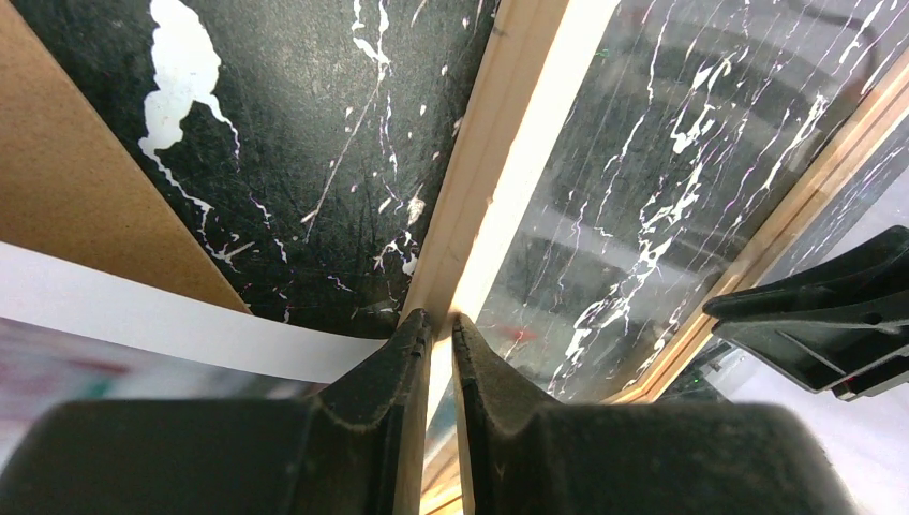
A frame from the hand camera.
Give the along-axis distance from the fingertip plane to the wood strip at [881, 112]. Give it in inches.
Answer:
about 7.2 inches
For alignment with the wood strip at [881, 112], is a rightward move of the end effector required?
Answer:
yes
